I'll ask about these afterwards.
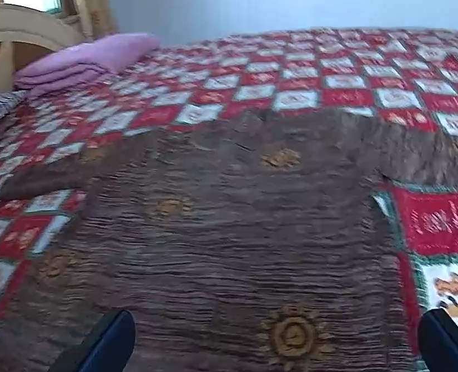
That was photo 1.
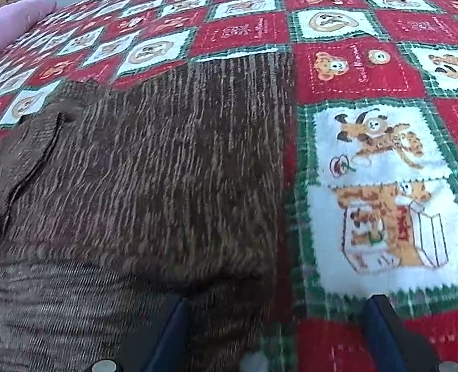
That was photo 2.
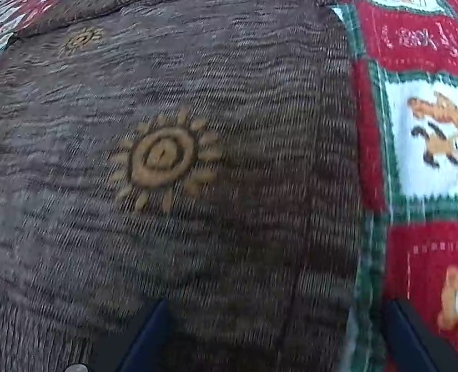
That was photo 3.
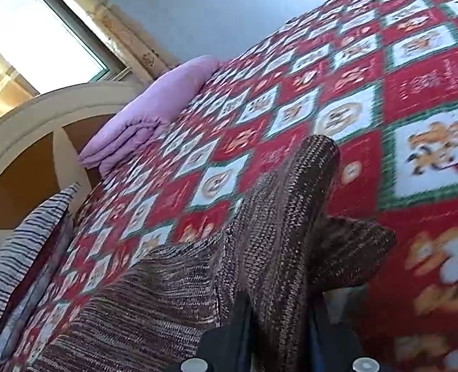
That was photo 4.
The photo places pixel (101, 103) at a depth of 1.546 m.
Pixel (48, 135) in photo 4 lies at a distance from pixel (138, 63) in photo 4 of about 0.646 m.
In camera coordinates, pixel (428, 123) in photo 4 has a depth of 0.217 m.
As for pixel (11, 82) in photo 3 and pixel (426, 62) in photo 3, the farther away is pixel (11, 82) in photo 3.
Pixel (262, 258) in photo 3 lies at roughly 0.119 m from the camera.
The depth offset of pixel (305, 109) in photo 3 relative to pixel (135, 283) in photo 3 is 0.031 m.
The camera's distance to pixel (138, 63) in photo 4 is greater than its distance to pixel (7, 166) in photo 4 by 0.549 m.
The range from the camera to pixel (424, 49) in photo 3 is 0.182 m.
